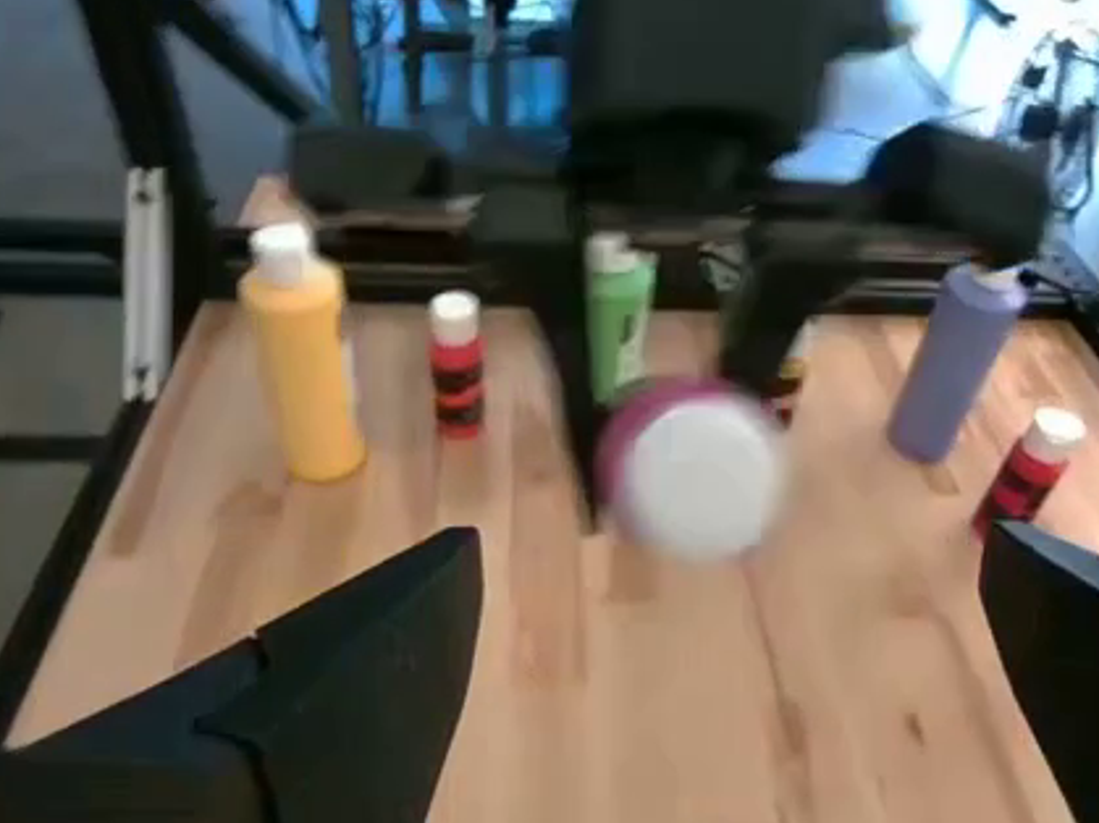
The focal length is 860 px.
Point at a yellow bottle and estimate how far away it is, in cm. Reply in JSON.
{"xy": [295, 284], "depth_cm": 44.1}
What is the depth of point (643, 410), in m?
0.154
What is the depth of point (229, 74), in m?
0.535
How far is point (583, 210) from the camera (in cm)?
21.1
